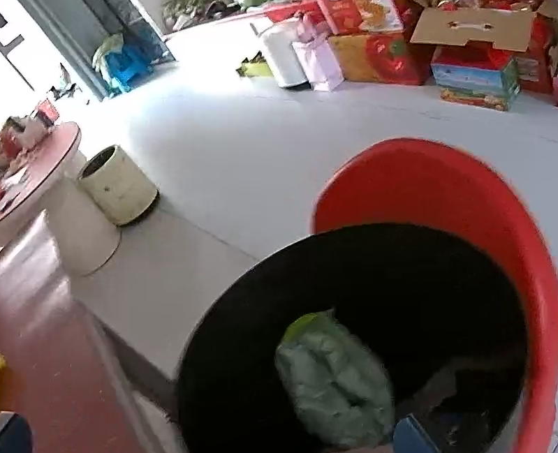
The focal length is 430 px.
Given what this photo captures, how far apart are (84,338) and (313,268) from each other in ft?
0.70

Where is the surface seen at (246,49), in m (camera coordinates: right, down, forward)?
(-0.156, -1.025, 2.344)

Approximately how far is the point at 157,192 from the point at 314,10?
986 mm

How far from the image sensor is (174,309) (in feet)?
3.82

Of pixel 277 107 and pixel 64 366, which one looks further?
pixel 277 107

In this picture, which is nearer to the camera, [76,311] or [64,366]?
[64,366]

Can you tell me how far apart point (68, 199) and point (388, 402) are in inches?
55.36

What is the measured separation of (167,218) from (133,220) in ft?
0.66

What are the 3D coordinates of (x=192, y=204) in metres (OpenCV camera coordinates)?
(-0.309, -0.081, 1.532)

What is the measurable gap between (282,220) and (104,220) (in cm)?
72.9

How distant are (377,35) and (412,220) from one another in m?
1.28

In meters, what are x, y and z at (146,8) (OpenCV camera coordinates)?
(-0.903, -1.659, 2.814)

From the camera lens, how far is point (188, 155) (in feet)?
6.11

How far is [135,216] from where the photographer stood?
159.8 cm

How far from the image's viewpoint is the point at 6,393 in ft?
1.14

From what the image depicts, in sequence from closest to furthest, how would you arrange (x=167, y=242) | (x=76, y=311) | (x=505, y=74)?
(x=76, y=311)
(x=505, y=74)
(x=167, y=242)

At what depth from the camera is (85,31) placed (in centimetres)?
328.3

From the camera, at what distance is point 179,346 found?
105.2 centimetres

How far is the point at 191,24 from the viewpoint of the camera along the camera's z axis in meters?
2.62

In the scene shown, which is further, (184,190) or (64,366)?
(184,190)

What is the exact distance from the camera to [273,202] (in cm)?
132.5

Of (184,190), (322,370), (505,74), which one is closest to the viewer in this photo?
(322,370)

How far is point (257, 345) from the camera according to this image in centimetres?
31.3
